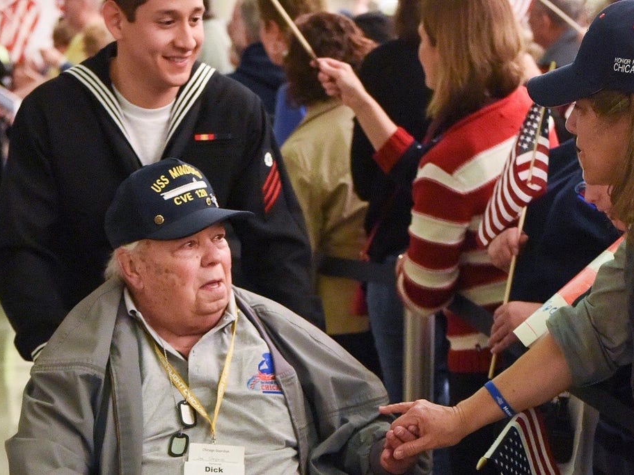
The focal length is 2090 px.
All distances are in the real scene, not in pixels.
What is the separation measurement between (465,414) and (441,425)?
68 millimetres

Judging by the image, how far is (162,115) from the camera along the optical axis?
245 inches

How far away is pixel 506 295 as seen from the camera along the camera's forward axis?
630cm

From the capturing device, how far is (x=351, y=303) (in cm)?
889

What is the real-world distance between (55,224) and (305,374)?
0.97 metres

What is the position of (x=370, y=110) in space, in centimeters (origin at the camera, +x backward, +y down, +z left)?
(-755, -46, -19)

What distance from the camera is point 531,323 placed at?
223 inches

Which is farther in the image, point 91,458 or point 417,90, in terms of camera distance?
point 417,90

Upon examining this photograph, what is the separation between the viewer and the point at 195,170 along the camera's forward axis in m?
5.81

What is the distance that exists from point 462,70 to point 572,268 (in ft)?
2.85

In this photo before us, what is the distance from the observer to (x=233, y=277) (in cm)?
662

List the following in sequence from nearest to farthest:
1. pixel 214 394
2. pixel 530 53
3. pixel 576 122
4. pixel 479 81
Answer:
pixel 576 122
pixel 214 394
pixel 479 81
pixel 530 53

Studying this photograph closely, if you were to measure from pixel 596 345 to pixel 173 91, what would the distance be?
73.2 inches

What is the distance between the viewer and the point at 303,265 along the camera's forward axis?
660 centimetres

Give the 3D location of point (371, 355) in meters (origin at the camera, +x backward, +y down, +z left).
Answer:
(-9.19, 0.52, -0.24)

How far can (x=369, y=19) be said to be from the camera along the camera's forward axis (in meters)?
9.78

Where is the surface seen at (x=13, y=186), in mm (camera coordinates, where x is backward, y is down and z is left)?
(-5983, -147, 869)

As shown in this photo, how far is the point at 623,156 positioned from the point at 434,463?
3.53 metres

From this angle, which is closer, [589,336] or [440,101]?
[589,336]

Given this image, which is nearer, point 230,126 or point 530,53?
point 230,126

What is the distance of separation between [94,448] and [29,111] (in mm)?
1235

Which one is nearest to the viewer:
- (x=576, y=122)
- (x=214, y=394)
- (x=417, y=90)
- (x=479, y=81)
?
(x=576, y=122)

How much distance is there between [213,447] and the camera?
5.37 metres
